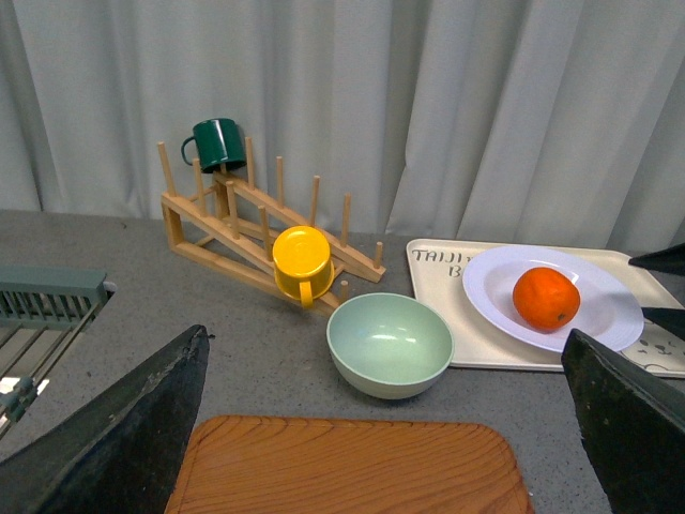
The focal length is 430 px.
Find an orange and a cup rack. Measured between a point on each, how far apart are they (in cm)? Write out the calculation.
Orange: pixel (546, 299), depth ≈ 51.9 cm
Cup rack: pixel (212, 224), depth ≈ 59.1 cm
Difference in the image plane ≈ 44.0 cm
Depth difference = 59.1 - 51.9 = 7.2 cm
Total distance = √(difference in the image plane² + depth difference²) = √(44.0² + 7.2²) = 44.6 cm
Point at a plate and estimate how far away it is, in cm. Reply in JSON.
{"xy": [610, 313], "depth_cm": 57.3}
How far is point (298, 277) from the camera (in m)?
0.484
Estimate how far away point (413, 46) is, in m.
0.602
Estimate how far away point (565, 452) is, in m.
0.415
